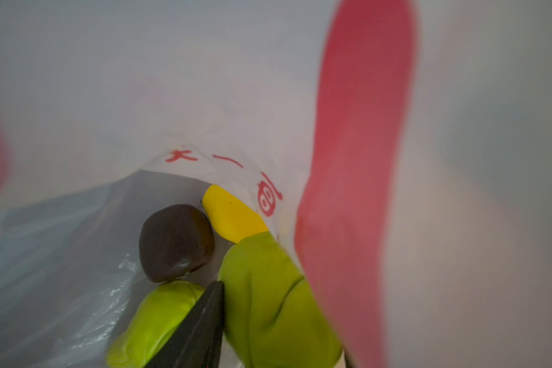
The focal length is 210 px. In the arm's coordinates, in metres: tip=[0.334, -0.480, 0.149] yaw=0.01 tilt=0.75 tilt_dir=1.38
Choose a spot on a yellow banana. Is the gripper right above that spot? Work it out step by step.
Yellow banana: at (231, 214)
Spot straight below the gripper: (255, 262)
Offset right in the picture ≈ -0.026 m
Offset up in the picture ≈ 0.041 m
Picture right, in the arm's axes = (cos(yaw), sin(yaw)) = (cos(0.01), sin(0.01)) = (1.000, 0.010)
Picture up, in the arm's axes = (-sin(yaw), cos(yaw)) = (-0.010, 1.000)
Move = offset right × picture right + offset up × picture up = -0.026 × (1.000, 0.010) + 0.041 × (-0.010, 1.000) = (-0.026, 0.041) m
New position = tip + move = (0.334, -0.480) + (-0.026, 0.041) = (0.308, -0.439) m
Length of the move = √((-0.026)² + 0.041²) = 0.049 m
Lined up (within 0.02 m)? 0.049 ≥ 0.02, so no
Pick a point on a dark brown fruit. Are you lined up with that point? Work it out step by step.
Dark brown fruit: at (176, 243)
Spot straight below the gripper: (255, 262)
Offset right in the picture ≈ -0.068 m
Offset up in the picture ≈ 0.020 m
Picture right, in the arm's axes = (cos(yaw), sin(yaw)) = (cos(0.01), sin(0.01)) = (1.000, 0.010)
Picture up, in the arm's axes = (-sin(yaw), cos(yaw)) = (-0.010, 1.000)
Move = offset right × picture right + offset up × picture up = -0.068 × (1.000, 0.010) + 0.020 × (-0.010, 1.000) = (-0.068, 0.019) m
New position = tip + move = (0.334, -0.480) + (-0.068, 0.019) = (0.266, -0.461) m
Length of the move = √((-0.068)² + 0.019²) = 0.071 m
Lined up (within 0.02 m)? 0.071 ≥ 0.02, so no
